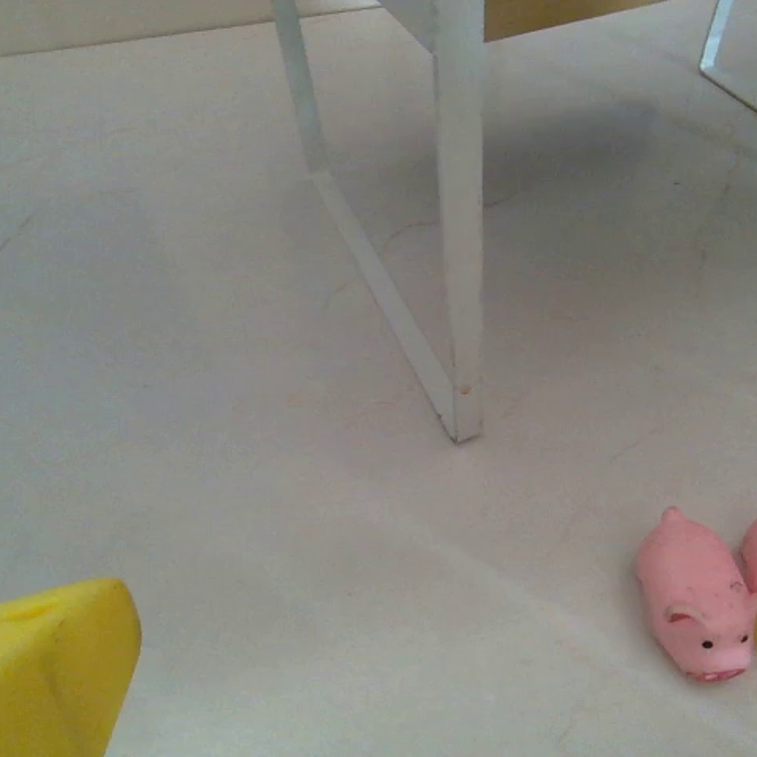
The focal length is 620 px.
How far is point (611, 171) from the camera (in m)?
0.362
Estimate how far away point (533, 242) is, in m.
0.325
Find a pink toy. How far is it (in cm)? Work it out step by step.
Location: (702, 606)
Edge pixels: (649, 617), (740, 574)
Size in pixels = √((740 − 649)² + (617 − 574)²) = 101 px
Physical size ≈ 3.1 cm
Distance from the camera = focal length × physical size ÷ size in pixels = 620 × 3.1 ÷ 101 = 19.0 cm
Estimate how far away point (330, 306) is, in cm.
29.8
